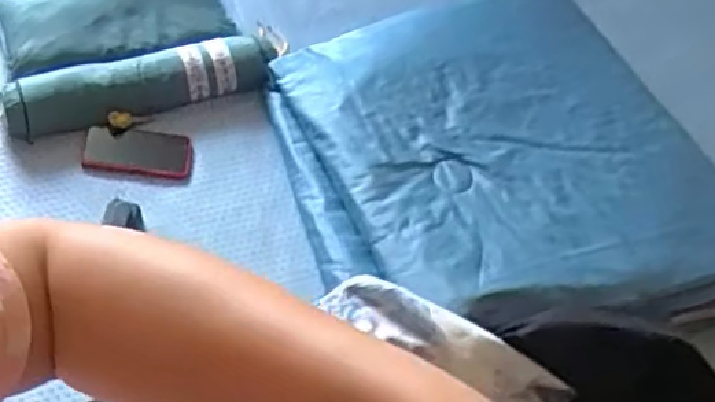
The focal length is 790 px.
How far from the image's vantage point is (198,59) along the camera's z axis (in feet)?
4.078

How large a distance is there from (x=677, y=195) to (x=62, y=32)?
36.12 inches

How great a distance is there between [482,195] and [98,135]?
0.565 metres

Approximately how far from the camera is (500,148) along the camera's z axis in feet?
3.836

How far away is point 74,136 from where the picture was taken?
1.159 meters

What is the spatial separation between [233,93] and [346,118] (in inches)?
7.78

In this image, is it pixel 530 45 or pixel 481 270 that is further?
pixel 530 45

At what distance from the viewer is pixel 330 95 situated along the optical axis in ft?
3.907

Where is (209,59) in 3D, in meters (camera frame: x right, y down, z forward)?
(-0.241, -0.229, 1.249)

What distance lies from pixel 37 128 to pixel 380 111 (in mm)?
516

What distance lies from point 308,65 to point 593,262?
0.482 meters

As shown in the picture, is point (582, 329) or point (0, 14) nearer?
point (582, 329)

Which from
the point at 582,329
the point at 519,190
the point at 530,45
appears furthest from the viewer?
the point at 530,45

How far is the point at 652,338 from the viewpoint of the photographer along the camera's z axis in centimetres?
99.8

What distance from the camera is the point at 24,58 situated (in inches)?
46.63

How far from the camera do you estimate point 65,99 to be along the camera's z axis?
1159 mm

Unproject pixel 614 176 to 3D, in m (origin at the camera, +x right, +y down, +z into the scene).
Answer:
(0.324, -0.034, 1.182)

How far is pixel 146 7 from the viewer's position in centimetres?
127.4

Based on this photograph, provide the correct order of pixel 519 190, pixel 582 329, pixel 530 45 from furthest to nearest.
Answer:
pixel 530 45 > pixel 519 190 > pixel 582 329

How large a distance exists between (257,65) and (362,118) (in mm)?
215

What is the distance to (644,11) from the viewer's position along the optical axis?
5.303ft

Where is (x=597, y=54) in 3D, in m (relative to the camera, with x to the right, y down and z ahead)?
(0.331, -0.217, 1.285)

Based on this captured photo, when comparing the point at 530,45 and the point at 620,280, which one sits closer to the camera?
the point at 620,280
